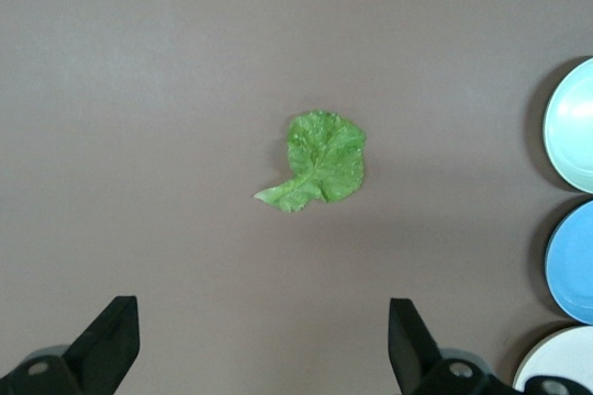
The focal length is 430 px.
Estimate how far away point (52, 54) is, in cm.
56.8
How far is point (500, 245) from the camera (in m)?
0.63
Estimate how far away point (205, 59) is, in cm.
57.9
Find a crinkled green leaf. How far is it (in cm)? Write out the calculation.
Position in the image: (324, 143)
Opposite edges: (298, 210), (343, 119)
Size in pixels = √((343 − 298)² + (210 − 119)²) = 102 px
Actual size ≈ 14.2 cm
Depth = focal length × actual size / size in pixels = 430 × 14.2 / 102 = 59.9 cm
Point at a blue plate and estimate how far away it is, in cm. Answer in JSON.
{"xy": [592, 249], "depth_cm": 62.6}
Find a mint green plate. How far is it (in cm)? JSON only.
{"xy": [590, 126], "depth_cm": 60.3}
